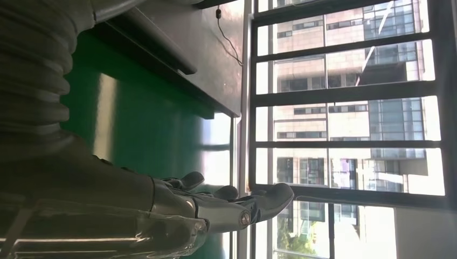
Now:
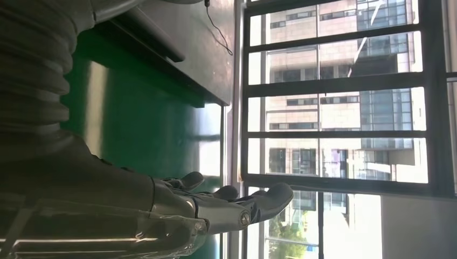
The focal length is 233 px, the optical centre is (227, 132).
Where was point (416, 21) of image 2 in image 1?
[426, 30]
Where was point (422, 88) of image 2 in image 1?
[434, 96]
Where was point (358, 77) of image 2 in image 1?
[366, 86]
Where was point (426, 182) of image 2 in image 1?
[443, 194]
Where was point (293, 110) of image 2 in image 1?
[300, 119]
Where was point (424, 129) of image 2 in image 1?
[437, 138]
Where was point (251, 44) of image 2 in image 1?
[259, 54]
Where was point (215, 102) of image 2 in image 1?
[225, 113]
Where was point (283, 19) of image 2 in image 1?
[290, 29]
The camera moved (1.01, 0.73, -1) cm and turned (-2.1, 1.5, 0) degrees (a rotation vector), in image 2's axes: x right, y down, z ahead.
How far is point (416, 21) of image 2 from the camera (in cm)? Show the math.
In image 1: (426, 30)
Lens distortion: small
Without the rotation = (426, 30) rotated by (2.1, -1.5, 0) degrees = (419, 22)
Parallax in x = 419 - 416 = 3 px, too small to triangulate
Depth ≈ 204.3 cm
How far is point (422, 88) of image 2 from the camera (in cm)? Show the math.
In image 1: (434, 96)
Lens distortion: small
Without the rotation = (434, 96) rotated by (2.1, -1.5, 0) degrees = (425, 88)
Parallax in x = 425 - 422 = 3 px, too small to triangulate
Depth ≈ 195.1 cm
